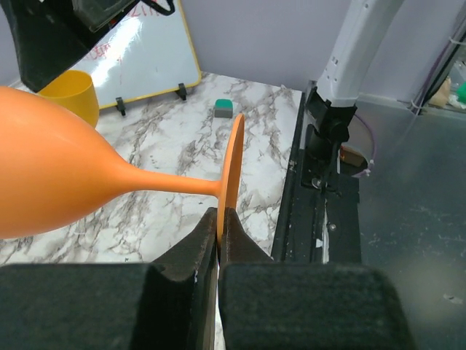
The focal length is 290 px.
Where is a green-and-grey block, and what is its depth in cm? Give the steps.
Pixel: (223, 106)
Edge pixels: (213, 108), (232, 108)
Size in the image = 232 − 213 = 19 px
Actual size ≈ 4.5 cm
Distance from the camera = focal length × actual size / size in the image = 290 × 4.5 / 19 = 68.7 cm
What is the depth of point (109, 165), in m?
0.139
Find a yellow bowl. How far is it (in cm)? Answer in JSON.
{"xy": [75, 96], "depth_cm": 42.4}
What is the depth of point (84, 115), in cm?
45.6
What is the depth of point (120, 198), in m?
0.508
